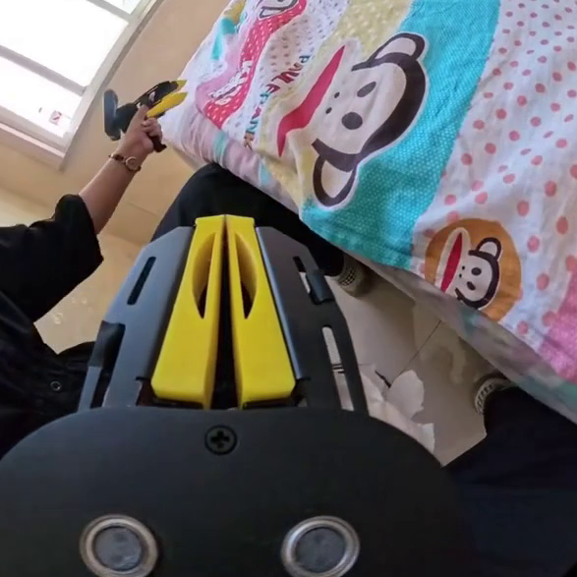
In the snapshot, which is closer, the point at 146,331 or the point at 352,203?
the point at 146,331

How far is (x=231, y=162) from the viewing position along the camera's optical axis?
0.37 meters

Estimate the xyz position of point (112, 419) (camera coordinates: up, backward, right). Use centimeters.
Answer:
(-2.9, -4.7, -3.4)

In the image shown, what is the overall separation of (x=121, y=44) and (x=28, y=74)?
54.4 centimetres

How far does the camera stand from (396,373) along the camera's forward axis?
0.79 metres

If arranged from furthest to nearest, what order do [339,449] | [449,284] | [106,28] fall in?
[106,28], [449,284], [339,449]

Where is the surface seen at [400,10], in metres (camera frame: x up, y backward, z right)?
(0.284, -0.192, 0.150)

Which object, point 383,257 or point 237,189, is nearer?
point 383,257

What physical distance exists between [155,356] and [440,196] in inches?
7.50

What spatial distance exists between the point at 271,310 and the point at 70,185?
1.51 m

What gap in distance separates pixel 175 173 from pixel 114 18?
3.129 feet

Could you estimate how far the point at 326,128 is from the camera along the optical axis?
235mm

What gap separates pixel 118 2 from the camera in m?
0.68

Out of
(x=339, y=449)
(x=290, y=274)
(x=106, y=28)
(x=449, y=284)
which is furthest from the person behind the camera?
(x=106, y=28)

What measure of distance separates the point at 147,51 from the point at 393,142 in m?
1.36

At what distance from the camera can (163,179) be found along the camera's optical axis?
124.8 cm

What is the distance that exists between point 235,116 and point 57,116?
132.5 centimetres

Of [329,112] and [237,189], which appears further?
[237,189]

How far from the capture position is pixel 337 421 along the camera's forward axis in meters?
0.06

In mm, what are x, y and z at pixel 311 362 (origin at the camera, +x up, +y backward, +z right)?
(-19, -73, 6)

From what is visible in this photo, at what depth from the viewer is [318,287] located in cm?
9.0

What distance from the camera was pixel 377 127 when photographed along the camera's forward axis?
7.83 inches

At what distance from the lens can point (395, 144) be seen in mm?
188
